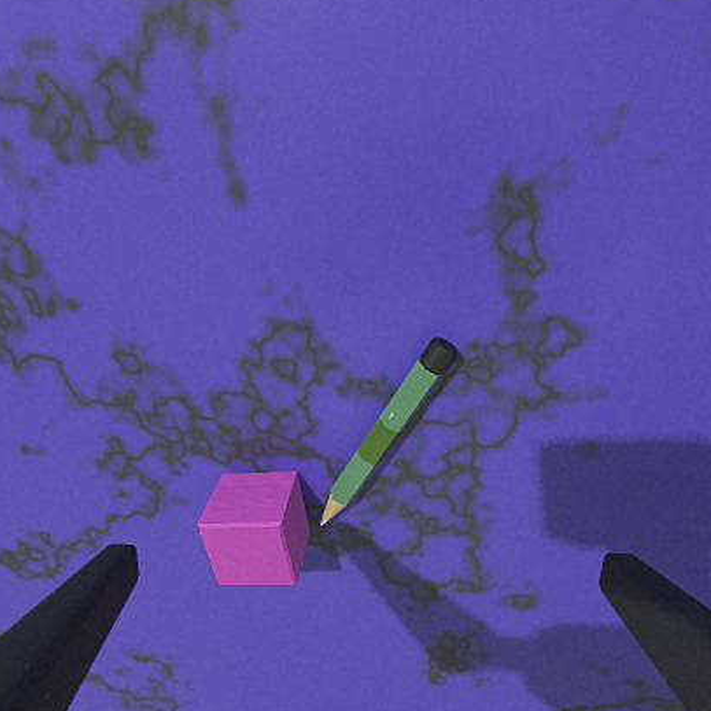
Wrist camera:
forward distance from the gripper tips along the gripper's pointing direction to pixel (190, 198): 7.1 centimetres.
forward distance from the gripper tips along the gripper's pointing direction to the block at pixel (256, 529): 6.1 centimetres.
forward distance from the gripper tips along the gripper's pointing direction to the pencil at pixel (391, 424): 6.9 centimetres.
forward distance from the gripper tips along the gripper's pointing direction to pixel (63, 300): 8.5 centimetres.
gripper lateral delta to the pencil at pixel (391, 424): Right 1.2 centimetres.
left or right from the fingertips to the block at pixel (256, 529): Left.
